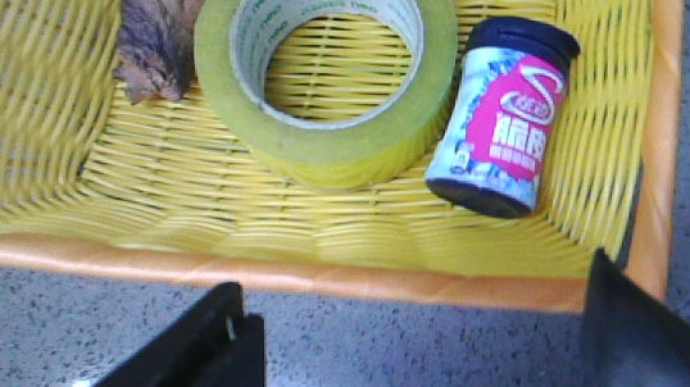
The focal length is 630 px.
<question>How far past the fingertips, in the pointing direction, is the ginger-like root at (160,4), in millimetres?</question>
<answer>195 millimetres</answer>
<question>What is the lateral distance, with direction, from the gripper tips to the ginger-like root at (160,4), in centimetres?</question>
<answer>11.6 centimetres left</answer>
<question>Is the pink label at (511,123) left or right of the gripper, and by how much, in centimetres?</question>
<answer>3.9 centimetres right</answer>
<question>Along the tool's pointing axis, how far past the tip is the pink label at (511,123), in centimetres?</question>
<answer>14.8 centimetres</answer>
